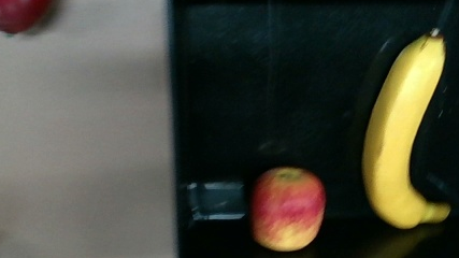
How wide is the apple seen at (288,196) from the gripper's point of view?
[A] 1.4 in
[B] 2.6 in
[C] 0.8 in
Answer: B
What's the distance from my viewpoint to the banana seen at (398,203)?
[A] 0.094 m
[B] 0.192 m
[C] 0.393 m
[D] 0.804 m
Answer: C
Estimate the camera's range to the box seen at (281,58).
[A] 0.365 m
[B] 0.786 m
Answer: A
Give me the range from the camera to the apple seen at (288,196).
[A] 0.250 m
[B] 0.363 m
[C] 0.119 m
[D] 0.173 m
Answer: B
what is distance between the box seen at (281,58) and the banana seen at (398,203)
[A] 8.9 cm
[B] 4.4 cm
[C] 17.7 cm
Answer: C
